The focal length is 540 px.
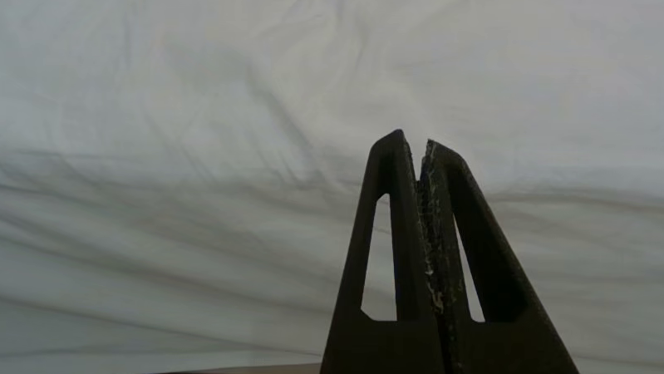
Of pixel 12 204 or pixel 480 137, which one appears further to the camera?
pixel 12 204

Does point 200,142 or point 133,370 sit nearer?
point 200,142

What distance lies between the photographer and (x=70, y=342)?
1.523ft

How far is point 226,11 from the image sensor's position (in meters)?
0.348

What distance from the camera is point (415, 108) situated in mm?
310

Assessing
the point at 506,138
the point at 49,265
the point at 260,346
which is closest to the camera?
the point at 506,138

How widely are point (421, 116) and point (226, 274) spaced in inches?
6.63

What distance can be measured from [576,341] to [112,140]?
340mm

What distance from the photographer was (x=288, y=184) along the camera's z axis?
314 millimetres

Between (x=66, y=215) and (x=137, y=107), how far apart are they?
0.283 feet

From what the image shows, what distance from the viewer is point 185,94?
321 mm

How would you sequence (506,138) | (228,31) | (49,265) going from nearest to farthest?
1. (506,138)
2. (228,31)
3. (49,265)

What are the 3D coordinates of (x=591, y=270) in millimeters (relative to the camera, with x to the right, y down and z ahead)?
(170, 55, 341)

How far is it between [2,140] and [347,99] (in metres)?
0.198

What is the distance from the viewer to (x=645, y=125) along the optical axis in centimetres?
30.3

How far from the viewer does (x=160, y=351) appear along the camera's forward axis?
1.523ft

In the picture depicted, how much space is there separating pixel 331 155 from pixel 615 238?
0.607 feet

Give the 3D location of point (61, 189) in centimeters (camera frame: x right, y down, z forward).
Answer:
(-15.8, 0.1, 33.3)

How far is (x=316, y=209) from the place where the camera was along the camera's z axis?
1.064 feet

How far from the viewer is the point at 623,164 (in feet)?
0.979

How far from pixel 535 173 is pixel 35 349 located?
42.6 centimetres

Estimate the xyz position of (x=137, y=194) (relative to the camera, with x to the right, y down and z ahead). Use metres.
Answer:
(-0.113, 0.005, 0.327)
